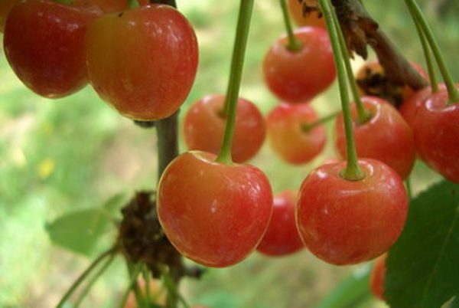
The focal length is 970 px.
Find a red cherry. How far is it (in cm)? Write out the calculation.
Pixel: (213, 208)
Opposite edges: (164, 174), (260, 240)
Span in the image = sqrt((260 - 164)^2 + (240 - 174)^2) = 116 px
Physical span ≈ 2.2 cm
Depth = focal length * physical span / span in the image = 970 * 2.2 / 116 = 18.4 cm
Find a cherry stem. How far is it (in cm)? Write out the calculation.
Pixel: (350, 75)
Opposite edges: (333, 10), (364, 122)
Span in the image = sqrt((364 - 333)^2 + (122 - 10)^2) = 116 px
Physical span ≈ 2.7 cm
Depth = focal length * physical span / span in the image = 970 * 2.7 / 116 = 22.6 cm
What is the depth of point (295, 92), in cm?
26.9
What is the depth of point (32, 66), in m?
0.19
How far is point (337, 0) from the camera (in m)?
0.22
